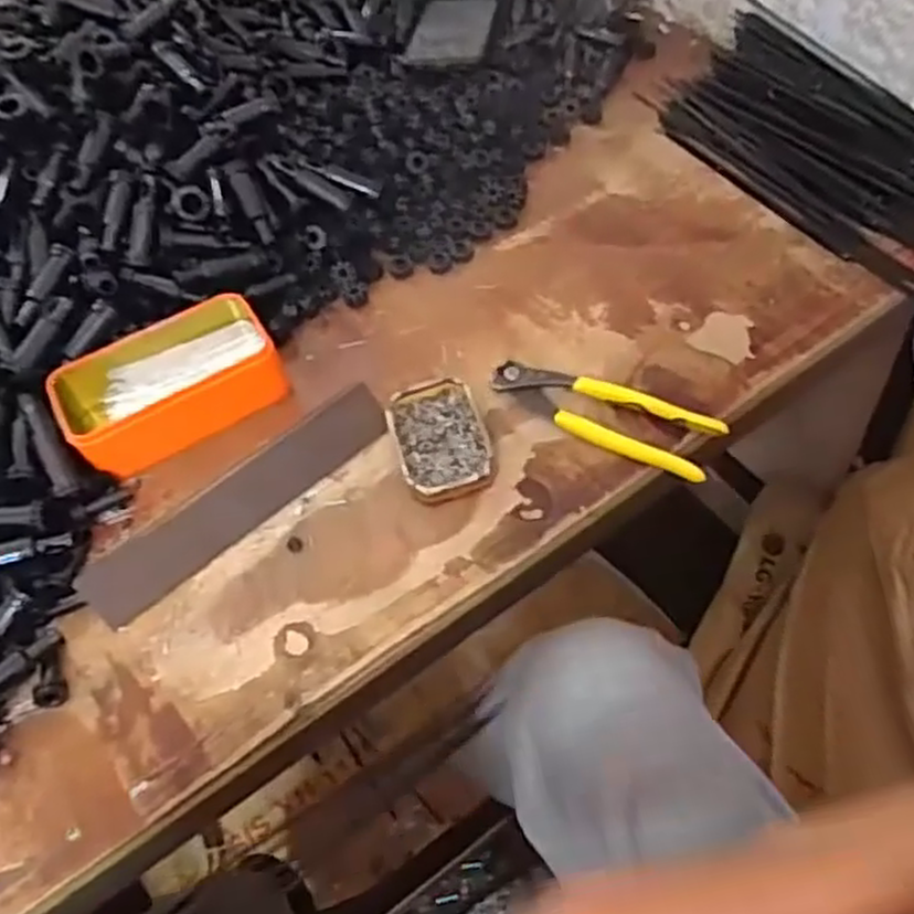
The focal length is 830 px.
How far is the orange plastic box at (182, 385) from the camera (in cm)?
59.4
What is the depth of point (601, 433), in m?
0.562
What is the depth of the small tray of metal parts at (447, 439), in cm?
56.4
